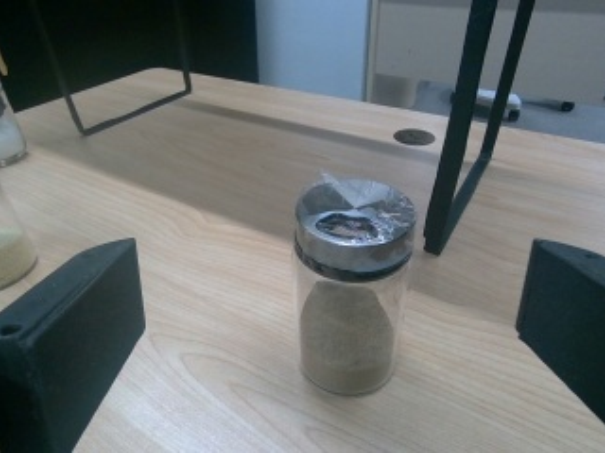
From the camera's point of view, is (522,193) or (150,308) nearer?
(150,308)

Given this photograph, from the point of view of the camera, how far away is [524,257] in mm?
373

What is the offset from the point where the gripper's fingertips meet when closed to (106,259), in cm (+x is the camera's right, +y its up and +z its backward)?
(-4.3, 0.0, 3.5)

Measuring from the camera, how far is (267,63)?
196.4 centimetres

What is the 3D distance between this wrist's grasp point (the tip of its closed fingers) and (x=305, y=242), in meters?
0.103

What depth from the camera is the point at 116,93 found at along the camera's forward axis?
792mm

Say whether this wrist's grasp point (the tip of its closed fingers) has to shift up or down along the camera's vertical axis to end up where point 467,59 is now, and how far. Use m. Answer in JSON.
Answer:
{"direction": "up", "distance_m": 0.123}

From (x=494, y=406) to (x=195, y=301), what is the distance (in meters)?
0.224

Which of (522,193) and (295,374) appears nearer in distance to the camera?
(295,374)

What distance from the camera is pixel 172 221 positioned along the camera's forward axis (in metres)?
0.418

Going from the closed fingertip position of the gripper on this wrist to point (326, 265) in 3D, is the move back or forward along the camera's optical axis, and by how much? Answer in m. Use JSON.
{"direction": "forward", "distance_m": 0.100}

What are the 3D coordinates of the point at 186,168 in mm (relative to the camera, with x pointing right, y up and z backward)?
(-148, 73, -518)

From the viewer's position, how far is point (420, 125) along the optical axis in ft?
2.048

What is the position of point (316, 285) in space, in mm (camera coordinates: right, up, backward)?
(7, -32, -223)

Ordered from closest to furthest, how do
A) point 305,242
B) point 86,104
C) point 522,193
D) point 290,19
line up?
point 305,242
point 522,193
point 86,104
point 290,19

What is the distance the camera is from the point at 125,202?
0.449 meters

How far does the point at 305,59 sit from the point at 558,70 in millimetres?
991

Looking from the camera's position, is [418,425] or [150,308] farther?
[150,308]

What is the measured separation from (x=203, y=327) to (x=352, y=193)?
0.527 feet

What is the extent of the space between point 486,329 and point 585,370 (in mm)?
246

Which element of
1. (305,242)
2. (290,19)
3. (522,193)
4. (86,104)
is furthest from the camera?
(290,19)

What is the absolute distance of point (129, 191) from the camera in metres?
0.471

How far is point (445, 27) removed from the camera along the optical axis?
147.9 cm

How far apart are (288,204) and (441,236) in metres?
0.163

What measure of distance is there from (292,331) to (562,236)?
0.919ft

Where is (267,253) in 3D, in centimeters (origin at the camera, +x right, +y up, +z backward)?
(-3.2, -2.5, -37.7)

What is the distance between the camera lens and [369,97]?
1.807 meters
